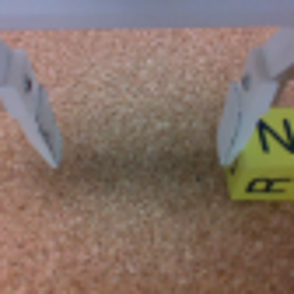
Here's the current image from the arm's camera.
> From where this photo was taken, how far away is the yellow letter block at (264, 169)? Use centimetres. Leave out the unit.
17.3
